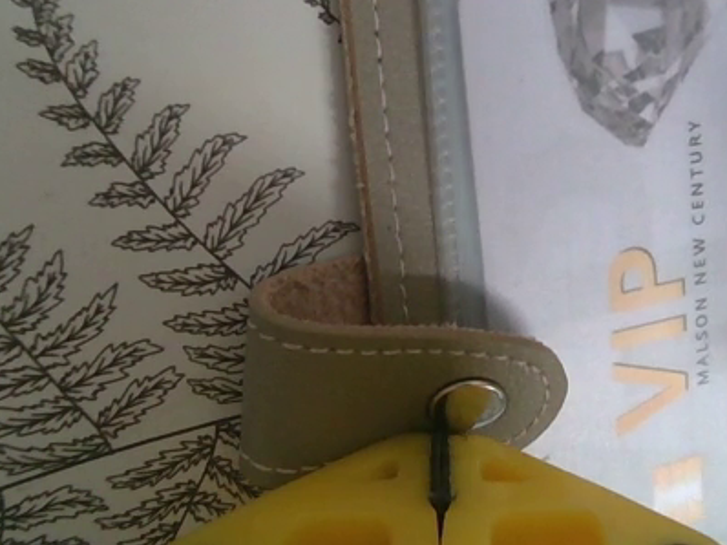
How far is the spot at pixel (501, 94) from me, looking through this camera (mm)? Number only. 84
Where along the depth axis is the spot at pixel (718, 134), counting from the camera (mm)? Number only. 94
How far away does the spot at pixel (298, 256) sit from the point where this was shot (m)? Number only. 0.088
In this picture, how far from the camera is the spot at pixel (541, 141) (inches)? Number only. 3.4
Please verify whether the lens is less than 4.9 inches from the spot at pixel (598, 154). Yes
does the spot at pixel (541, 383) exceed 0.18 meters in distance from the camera No
